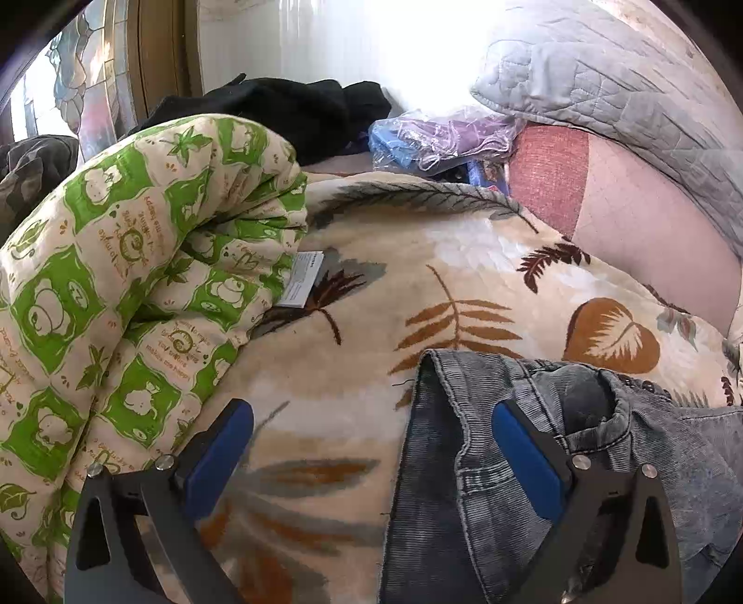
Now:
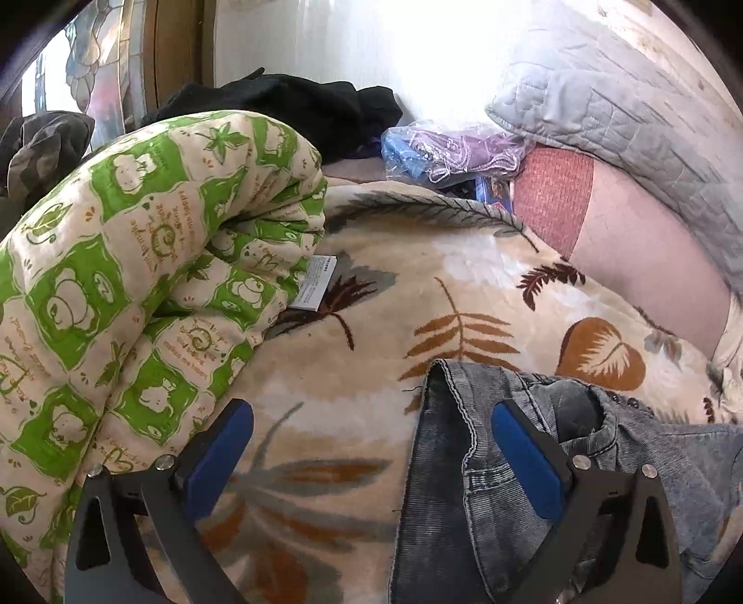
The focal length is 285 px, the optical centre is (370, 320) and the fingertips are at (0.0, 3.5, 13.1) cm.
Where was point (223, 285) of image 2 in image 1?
[202, 287]
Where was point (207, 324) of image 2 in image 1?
[188, 327]
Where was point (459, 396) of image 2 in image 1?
[450, 388]
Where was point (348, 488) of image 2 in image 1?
[335, 490]
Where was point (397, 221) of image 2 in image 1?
[385, 211]
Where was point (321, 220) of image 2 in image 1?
[303, 216]
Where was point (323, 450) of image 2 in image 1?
[309, 450]
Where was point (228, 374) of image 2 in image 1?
[212, 375]
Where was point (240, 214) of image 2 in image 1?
[216, 216]
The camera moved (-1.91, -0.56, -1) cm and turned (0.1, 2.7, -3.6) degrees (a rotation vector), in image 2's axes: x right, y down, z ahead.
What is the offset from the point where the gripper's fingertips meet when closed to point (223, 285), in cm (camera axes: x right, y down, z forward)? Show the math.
Match in image 1: (202, 287)
Lens distortion: too large to triangulate
Depth: about 16.2 cm
Right of the camera: about -9.3 cm
Down from the camera: about -2.2 cm
From the fingertips = (right, down, depth) - fingertips = (-9.3, -2.2, 16.2) - (0.0, 3.5, 13.1) = (-9.3, -5.7, 3.1) cm
Between the fingers? no
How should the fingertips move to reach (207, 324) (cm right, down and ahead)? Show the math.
Match in image 1: (188, 327)
Lens distortion: too large to triangulate
Depth: about 15.3 cm
Right of the camera: about -9.9 cm
Down from the camera: about 0.3 cm
From the fingertips = (right, down, depth) - fingertips = (-9.9, 0.3, 15.3) - (0.0, 3.5, 13.1) = (-9.9, -3.2, 2.2) cm
Between the fingers? no
